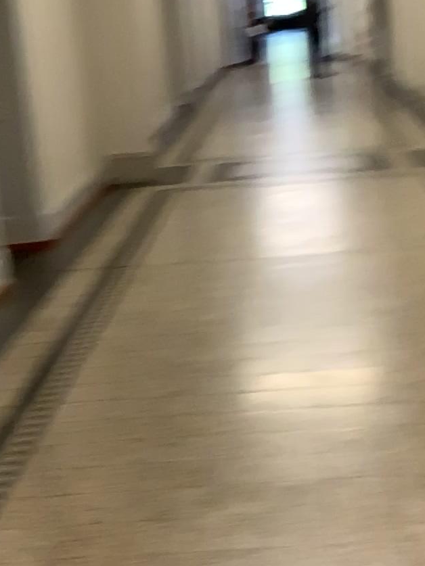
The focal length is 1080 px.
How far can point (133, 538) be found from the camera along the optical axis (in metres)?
3.10

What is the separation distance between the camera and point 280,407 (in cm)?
398

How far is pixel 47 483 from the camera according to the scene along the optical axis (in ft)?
11.5

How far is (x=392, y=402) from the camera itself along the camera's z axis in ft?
12.9

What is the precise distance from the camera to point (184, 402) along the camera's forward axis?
4.11 meters

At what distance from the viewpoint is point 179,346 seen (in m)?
4.77
